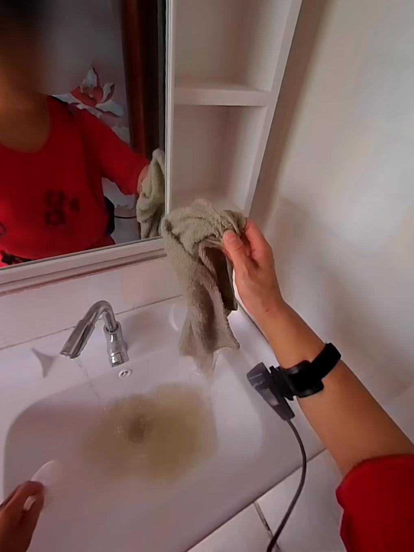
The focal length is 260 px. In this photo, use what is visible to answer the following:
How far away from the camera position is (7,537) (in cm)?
35.2

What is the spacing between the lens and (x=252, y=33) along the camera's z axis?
38.5 centimetres

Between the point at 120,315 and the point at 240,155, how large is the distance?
1.549ft

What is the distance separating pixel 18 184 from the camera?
25.02 inches

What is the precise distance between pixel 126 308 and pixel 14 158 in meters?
0.44

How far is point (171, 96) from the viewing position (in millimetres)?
303

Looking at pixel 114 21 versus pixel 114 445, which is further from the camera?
pixel 114 21

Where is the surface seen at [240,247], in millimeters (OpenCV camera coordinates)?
(41, -34, 320)

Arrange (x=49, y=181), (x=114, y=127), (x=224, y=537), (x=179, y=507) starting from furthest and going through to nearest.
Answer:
(x=114, y=127), (x=224, y=537), (x=49, y=181), (x=179, y=507)

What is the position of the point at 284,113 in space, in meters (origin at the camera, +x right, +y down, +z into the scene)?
(0.143, -0.300, 0.486)

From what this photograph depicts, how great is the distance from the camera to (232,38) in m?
0.40

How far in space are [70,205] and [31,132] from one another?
0.585 feet

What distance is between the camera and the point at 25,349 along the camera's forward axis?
0.60 m

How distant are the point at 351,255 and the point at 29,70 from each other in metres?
0.76

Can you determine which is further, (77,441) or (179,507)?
(77,441)

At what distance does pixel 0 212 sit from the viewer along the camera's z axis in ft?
2.10

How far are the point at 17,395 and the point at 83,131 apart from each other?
0.64 metres

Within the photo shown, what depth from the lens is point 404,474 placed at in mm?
261

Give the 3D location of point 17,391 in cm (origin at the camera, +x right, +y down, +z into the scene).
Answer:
(-41.3, 25.1, 57.4)

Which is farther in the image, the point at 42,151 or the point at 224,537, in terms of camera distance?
the point at 224,537

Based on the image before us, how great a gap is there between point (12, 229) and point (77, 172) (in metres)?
0.22

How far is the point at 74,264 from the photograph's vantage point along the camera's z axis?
422mm

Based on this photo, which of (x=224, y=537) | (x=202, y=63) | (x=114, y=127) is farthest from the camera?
(x=114, y=127)
